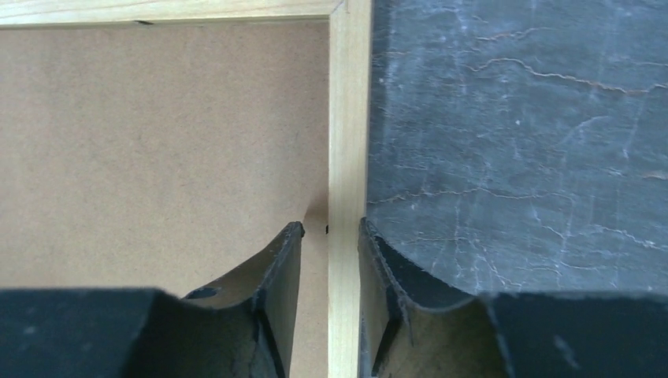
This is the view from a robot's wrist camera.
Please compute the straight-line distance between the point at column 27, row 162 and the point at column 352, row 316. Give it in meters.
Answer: Approx. 0.192 meters
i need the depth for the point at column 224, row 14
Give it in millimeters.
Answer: Approx. 142 millimeters
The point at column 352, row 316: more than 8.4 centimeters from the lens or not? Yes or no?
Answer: Yes
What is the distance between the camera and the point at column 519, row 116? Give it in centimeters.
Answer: Approx. 13.8 centimeters
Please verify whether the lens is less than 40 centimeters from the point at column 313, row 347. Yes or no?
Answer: Yes
